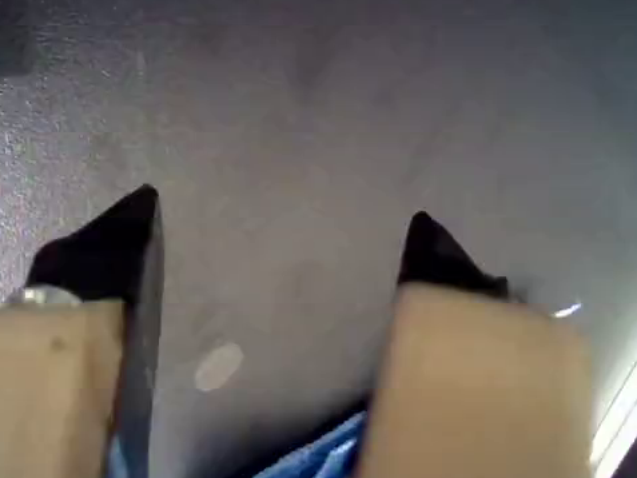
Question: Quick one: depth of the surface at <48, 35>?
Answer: It's 8.5 centimeters away.

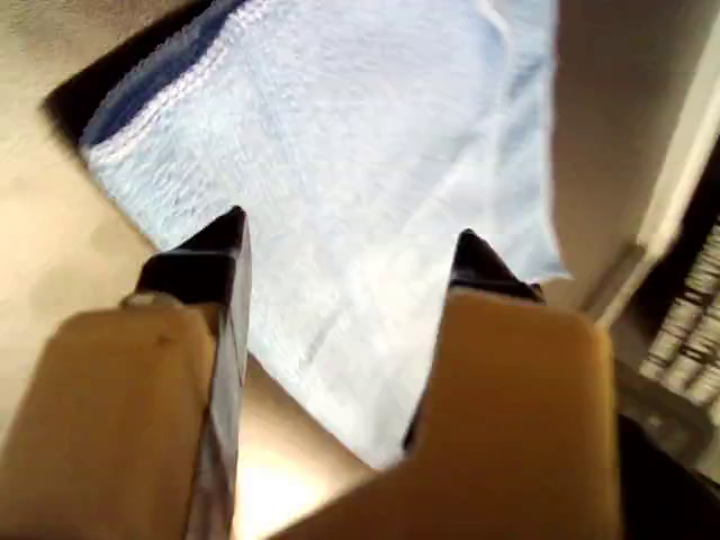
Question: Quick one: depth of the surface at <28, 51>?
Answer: It's 10.2 centimeters away.

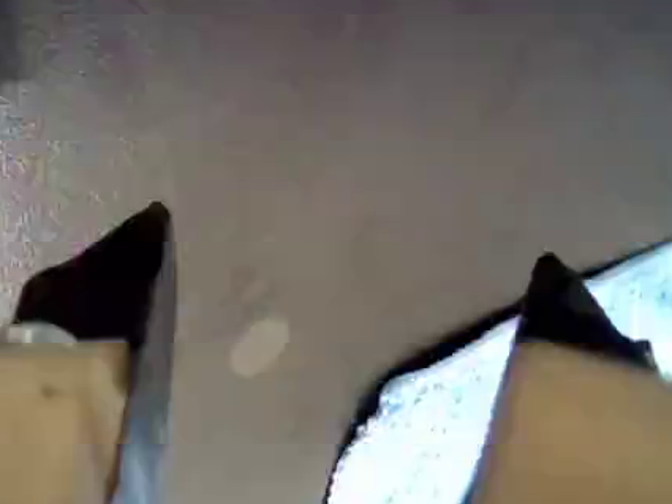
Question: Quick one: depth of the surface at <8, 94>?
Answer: It's 8.5 centimeters away.

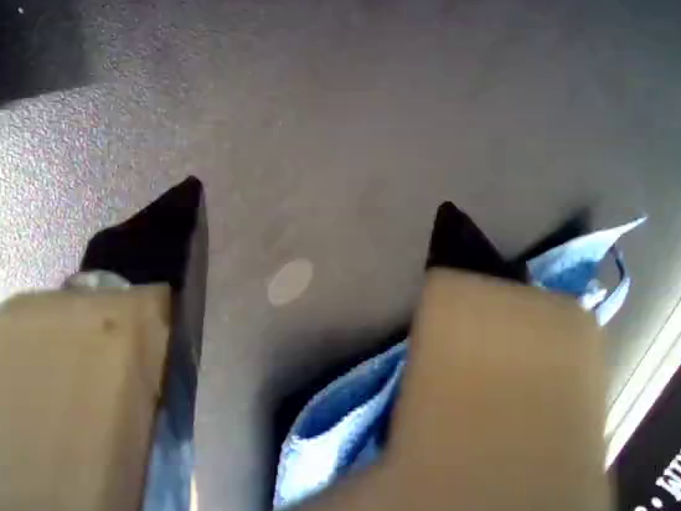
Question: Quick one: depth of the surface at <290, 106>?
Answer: It's 10.7 centimeters away.

